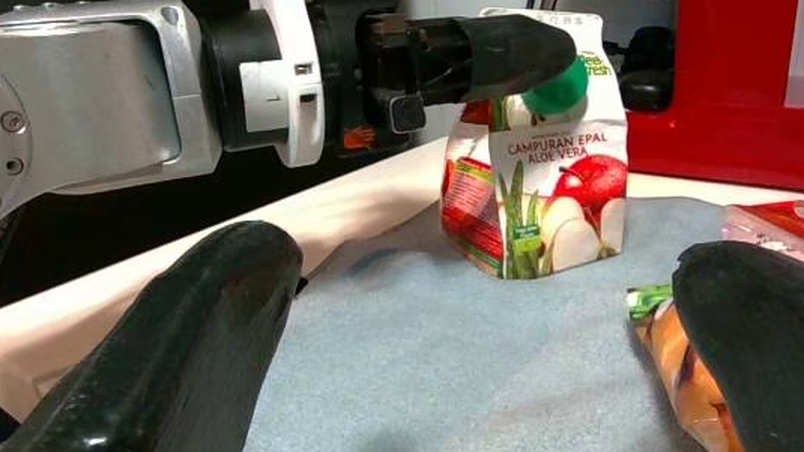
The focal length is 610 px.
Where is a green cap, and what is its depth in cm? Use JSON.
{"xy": [552, 98], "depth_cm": 27.3}
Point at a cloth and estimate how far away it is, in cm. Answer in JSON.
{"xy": [456, 416], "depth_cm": 18.4}
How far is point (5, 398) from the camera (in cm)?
24.7
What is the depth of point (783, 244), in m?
0.186
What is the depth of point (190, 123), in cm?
18.7
